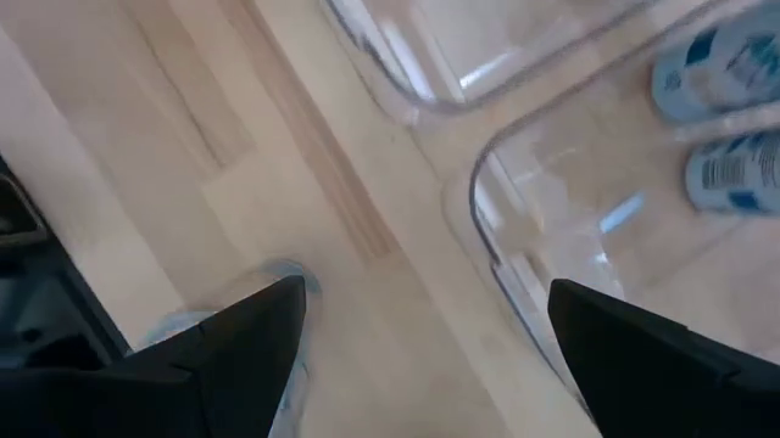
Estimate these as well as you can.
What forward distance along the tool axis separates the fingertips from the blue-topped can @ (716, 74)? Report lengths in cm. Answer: It's 14.0 cm.
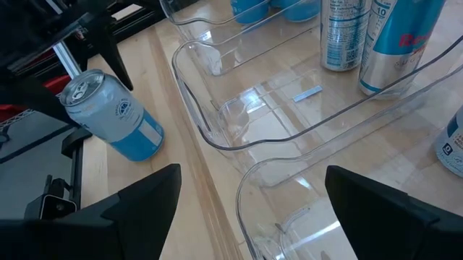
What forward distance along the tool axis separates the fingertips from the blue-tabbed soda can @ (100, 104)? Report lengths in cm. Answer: It's 15.2 cm.
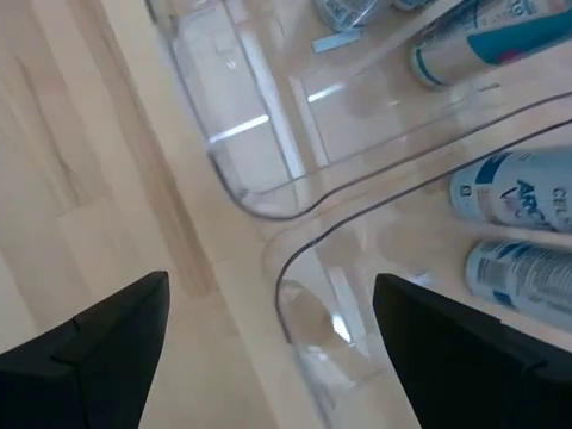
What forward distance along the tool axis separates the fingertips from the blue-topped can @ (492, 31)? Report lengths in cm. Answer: It's 15.4 cm.
